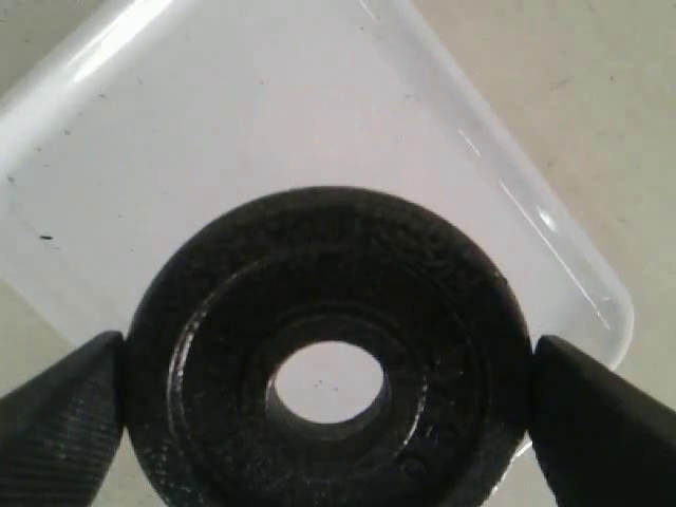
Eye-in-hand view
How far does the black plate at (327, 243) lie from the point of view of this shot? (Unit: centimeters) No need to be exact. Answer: around 9 cm
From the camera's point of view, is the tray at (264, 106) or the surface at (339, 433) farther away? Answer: the tray at (264, 106)
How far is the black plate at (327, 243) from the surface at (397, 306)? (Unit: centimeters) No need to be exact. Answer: around 2 cm
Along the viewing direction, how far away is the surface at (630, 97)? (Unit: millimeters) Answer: around 240 mm
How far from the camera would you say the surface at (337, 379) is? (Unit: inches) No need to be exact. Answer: around 4 in
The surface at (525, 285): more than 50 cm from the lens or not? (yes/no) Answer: no
